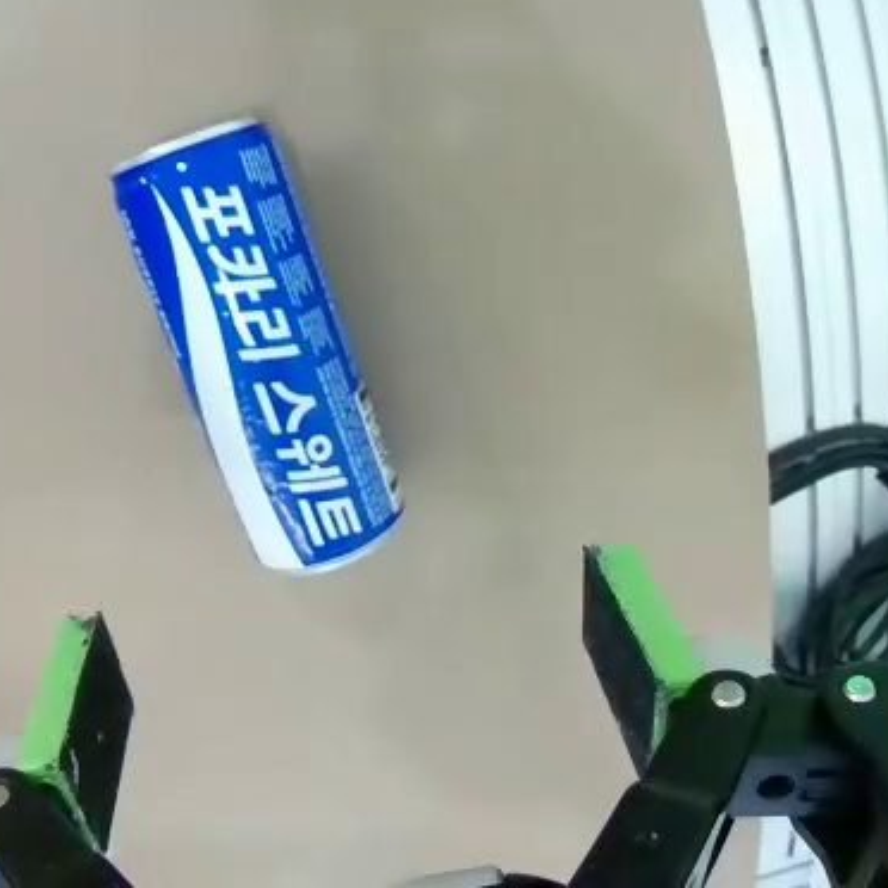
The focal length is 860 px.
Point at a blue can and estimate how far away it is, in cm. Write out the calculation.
Position in the image: (206, 201)
Opposite edges: (183, 136), (339, 565)
Size in the image = √((339 − 183)² + (565 − 136)²) = 456 px
Real size ≈ 13.3 cm
Depth = focal length × real size / size in the image = 860 × 13.3 / 456 = 25.1 cm
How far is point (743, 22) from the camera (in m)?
0.350
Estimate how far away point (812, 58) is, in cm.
34.8
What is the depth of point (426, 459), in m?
0.298
